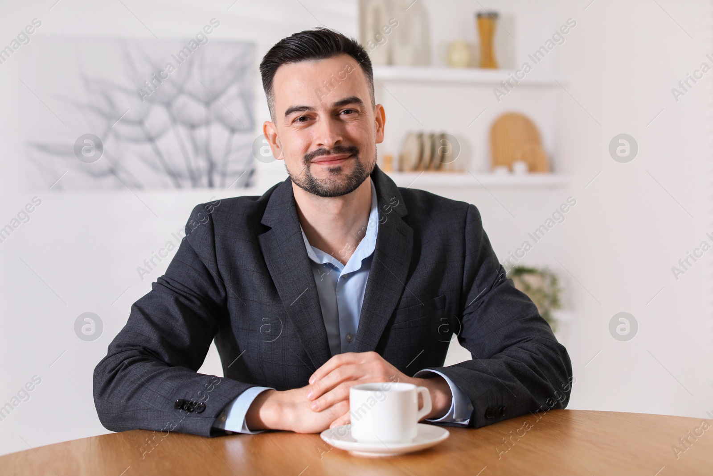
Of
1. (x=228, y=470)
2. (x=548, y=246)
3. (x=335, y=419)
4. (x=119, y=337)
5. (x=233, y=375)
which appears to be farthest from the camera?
(x=548, y=246)

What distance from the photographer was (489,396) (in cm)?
113

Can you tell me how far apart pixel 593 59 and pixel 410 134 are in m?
1.21

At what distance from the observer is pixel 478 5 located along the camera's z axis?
12.7ft

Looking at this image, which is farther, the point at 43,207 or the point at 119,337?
the point at 43,207

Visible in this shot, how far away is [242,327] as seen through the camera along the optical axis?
1.56 meters

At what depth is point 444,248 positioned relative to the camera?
5.41ft

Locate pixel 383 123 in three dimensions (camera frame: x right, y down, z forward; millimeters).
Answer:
(90, -384, 1922)

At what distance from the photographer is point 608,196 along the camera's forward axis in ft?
11.0

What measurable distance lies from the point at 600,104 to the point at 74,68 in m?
3.05

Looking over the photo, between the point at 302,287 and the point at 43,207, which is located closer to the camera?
the point at 302,287

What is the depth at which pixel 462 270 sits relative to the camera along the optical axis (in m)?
1.64

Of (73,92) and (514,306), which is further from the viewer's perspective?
(73,92)

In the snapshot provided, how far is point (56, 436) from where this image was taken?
3154 mm

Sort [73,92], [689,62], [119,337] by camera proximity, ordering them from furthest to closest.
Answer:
[73,92] → [689,62] → [119,337]

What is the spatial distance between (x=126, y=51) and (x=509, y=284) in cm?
268

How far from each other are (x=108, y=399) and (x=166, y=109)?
242 centimetres

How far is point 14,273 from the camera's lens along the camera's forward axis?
122 inches

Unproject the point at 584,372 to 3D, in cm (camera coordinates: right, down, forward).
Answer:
(145, 86, 366)

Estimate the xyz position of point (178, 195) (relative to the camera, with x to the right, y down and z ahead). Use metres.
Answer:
(-1.04, -0.25, 3.34)

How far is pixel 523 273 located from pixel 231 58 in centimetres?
221

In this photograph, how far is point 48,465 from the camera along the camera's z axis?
35.9 inches

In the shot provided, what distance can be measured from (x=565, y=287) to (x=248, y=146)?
2.24 metres
